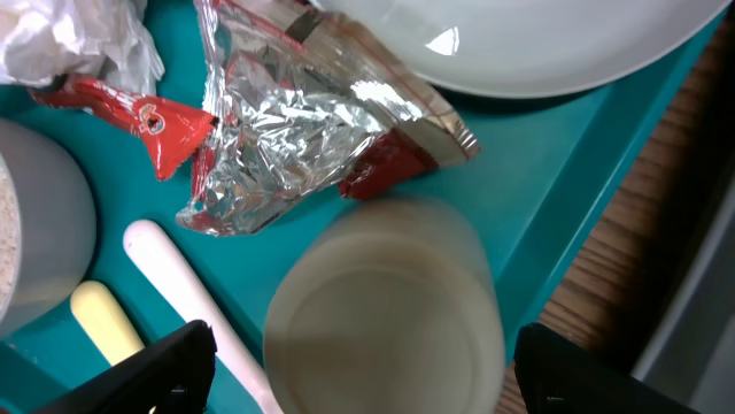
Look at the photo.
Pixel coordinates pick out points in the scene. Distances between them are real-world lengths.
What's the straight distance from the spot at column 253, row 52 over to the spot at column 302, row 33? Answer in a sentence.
The segment joining the spot at column 253, row 52 and the spot at column 302, row 33 has a length of 24 millimeters.

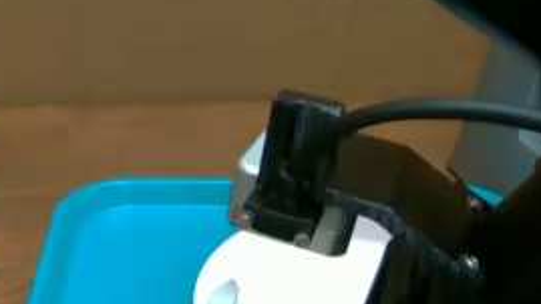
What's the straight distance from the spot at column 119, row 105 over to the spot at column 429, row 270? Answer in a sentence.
The segment joining the spot at column 119, row 105 and the spot at column 429, row 270 has a length of 456 millimeters.

